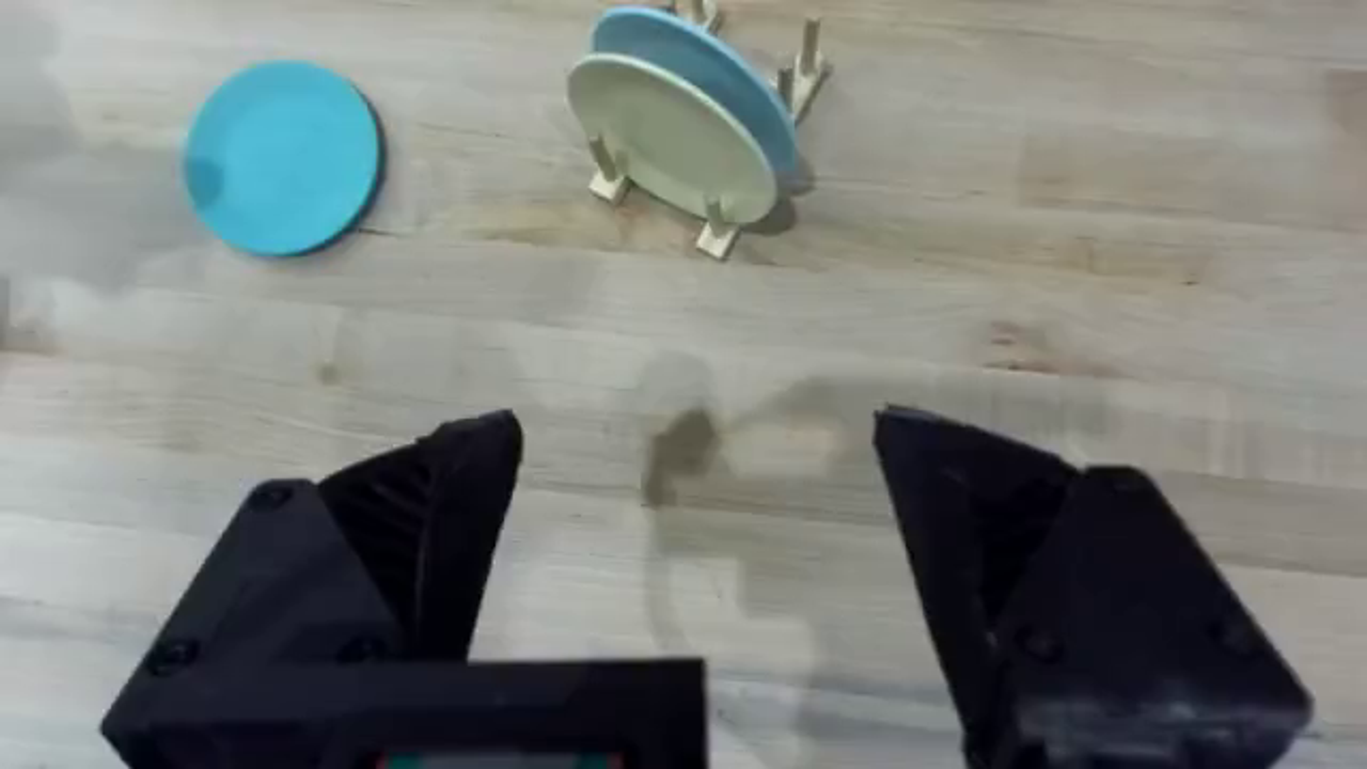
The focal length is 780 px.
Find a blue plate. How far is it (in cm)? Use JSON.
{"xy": [283, 150], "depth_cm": 45.2}
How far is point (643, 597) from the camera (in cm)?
42.4
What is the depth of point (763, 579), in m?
0.422
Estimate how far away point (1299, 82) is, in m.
0.430
